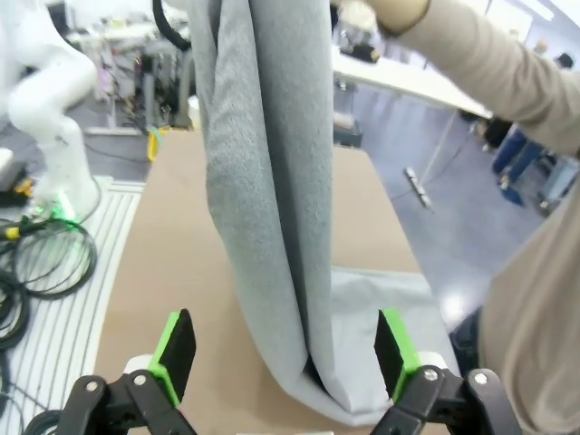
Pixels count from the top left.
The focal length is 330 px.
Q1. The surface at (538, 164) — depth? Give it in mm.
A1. That's 3739 mm.

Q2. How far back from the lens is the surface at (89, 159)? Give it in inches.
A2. Maybe 80.5 in.

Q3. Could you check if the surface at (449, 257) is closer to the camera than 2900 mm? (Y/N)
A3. Y

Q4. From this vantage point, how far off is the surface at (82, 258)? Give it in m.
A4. Around 0.662 m.

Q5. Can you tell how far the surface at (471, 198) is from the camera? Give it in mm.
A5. I'd estimate 2638 mm.

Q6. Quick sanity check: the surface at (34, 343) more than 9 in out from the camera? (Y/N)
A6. Y

